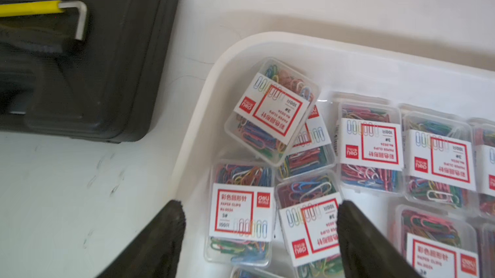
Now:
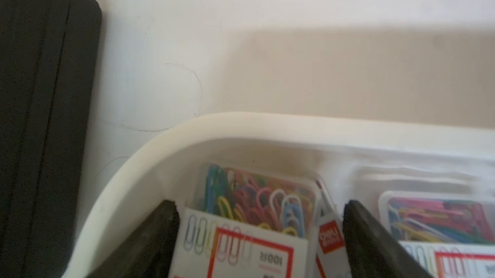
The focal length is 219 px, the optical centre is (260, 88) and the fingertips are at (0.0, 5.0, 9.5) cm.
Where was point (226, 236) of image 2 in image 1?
[274, 88]
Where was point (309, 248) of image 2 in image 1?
[309, 105]
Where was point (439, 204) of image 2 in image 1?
[368, 111]
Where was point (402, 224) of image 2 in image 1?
[348, 116]
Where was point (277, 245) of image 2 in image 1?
[295, 99]
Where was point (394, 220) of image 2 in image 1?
[344, 114]
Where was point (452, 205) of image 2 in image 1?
[375, 112]
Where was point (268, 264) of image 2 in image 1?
[289, 104]
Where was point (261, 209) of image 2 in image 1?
[290, 84]
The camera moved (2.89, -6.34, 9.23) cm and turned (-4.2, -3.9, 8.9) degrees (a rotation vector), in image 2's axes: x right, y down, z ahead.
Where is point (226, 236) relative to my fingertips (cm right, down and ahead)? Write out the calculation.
Same point in image 1: (274, 88)
Lens distortion: small
Without the rotation = (274, 88) rotated by (4.2, 3.9, -8.9) degrees = (288, 69)
Shift in y = 69 − 236 = -167 px
Pixels from centre = 69 − 88 = -19 px
Depth = (focal length × move down − pixels from centre × move ahead) ÷ shift = (219 × (-6.34) − (-19) × 9.23) ÷ (-167) = (-1388.46 − (-175.37)) ÷ (-167) = -1213.09 ÷ (-167) = 7.3 cm
Right of the camera ≈ -1.1 cm
Down from the camera ≈ 4.6 cm
Offset = (right, down, depth) − fingertips = (-1.1, 4.6, 7.3) − (0.0, 5.0, 9.5) = (-1.1, -0.4, -2.2) cm
Would closing now pinch that exact spot? maybe
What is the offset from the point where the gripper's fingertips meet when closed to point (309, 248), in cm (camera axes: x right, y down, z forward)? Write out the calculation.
Same point in image 1: (309, 105)
Lens distortion: small
Without the rotation = (309, 105) rotated by (4.2, 3.9, -8.9) degrees = (326, 80)
Shift in y = 80 − 248 = -168 px
Pixels from centre = 80 − 88 = -8 px
Depth = (focal length × move down − pixels from centre × move ahead) ÷ shift = (219 × (-6.34) − (-8) × 9.23) ÷ (-168) = (-1388.46 − (-73.84)) ÷ (-168) = -1314.62 ÷ (-168) = 7.8 cm
Right of the camera ≈ 1.8 cm
Down from the camera ≈ 5.4 cm
Offset = (right, down, depth) − fingertips = (1.8, 5.4, 7.8) − (0.0, 5.0, 9.5) = (1.8, 0.4, -1.7) cm
Would closing now pinch that exact spot? yes
